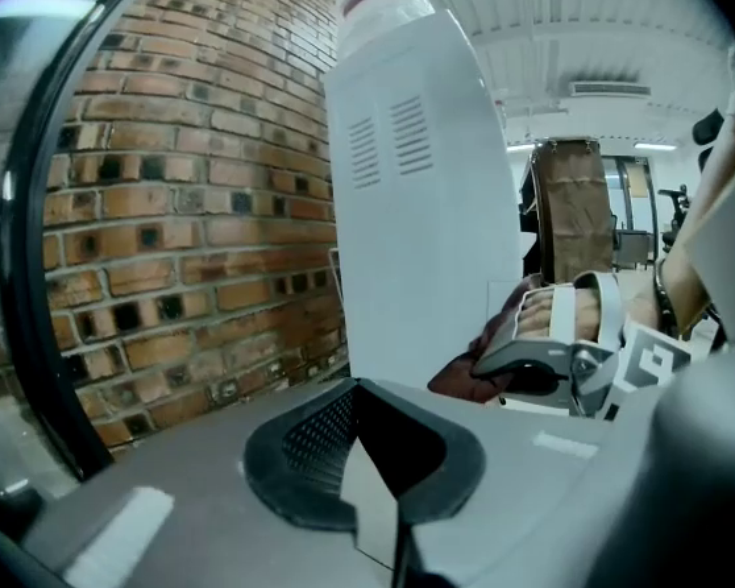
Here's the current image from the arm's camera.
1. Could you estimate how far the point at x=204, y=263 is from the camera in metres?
0.279 m
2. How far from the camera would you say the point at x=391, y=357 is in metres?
0.328 m
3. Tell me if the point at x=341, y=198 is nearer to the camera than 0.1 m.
No
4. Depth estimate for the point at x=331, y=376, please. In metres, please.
0.551 m
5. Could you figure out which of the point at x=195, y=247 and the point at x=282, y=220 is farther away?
The point at x=282, y=220
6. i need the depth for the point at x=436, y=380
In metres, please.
0.256 m
